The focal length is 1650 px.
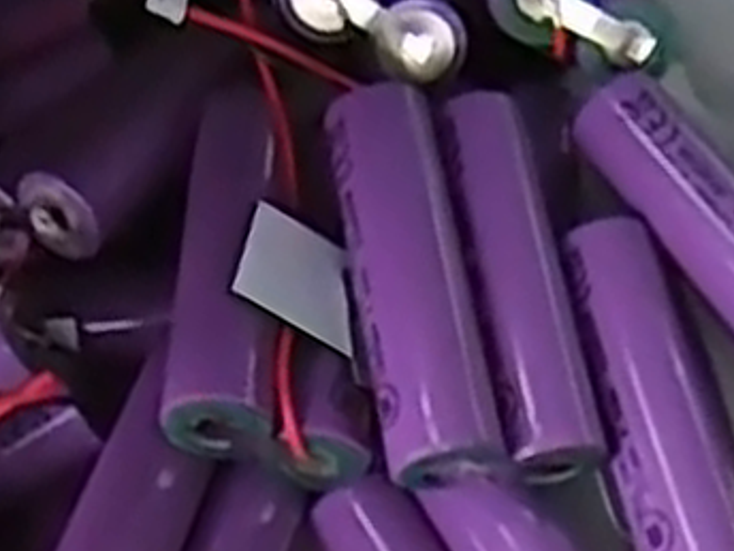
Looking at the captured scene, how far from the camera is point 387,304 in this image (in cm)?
26.0

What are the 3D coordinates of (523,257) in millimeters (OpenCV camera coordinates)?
(26, -3, 272)

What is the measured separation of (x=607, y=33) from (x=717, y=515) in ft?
0.287

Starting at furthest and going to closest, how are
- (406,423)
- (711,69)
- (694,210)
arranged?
(711,69) → (694,210) → (406,423)

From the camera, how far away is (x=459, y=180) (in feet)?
0.903

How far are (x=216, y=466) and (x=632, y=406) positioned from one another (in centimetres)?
6.9

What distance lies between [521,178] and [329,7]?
0.046 metres

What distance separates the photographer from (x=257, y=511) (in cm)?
27.3

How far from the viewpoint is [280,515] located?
275 millimetres

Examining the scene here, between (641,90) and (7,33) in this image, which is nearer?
(641,90)

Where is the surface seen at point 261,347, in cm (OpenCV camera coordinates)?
(-1.7, 1.1, 26.3)

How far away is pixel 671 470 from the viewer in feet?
0.856

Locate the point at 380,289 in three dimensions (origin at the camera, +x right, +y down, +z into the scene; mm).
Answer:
(2, 2, 261)

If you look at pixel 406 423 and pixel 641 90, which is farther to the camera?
pixel 641 90

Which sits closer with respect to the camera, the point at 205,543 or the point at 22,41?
the point at 205,543

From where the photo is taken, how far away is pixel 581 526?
0.272m

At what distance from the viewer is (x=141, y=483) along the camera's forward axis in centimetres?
26.3

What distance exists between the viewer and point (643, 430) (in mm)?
264

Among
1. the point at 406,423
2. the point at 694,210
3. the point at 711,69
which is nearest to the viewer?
the point at 406,423

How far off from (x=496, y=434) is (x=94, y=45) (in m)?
0.134

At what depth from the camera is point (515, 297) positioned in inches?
10.55

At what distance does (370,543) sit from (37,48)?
0.425ft

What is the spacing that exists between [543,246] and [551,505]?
42 mm
